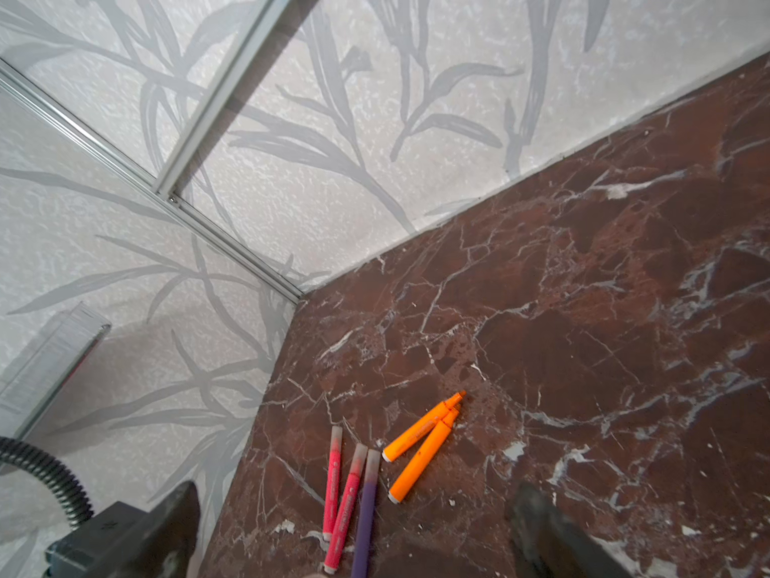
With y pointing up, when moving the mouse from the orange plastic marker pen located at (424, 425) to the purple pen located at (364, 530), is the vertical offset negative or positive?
negative

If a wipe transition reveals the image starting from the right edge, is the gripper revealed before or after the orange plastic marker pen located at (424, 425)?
after

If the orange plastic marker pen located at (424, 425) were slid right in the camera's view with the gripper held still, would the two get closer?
no

